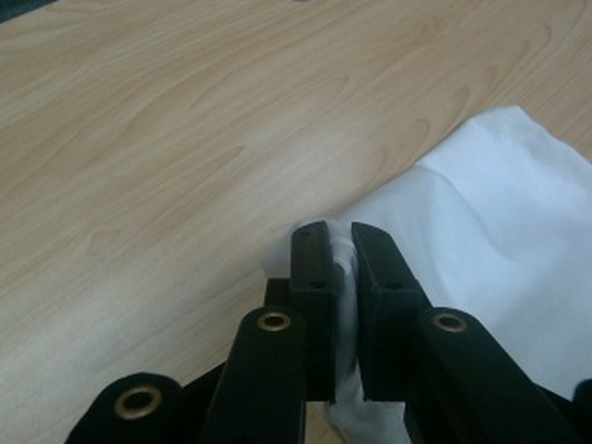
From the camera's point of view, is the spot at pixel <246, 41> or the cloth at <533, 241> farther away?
spot at pixel <246, 41>

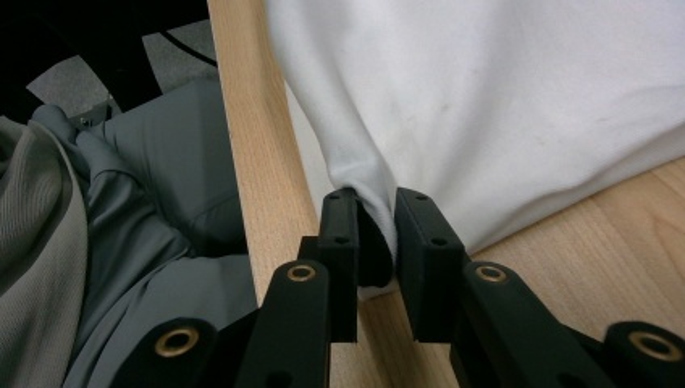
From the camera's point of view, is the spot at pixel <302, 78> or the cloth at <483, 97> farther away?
spot at pixel <302, 78>

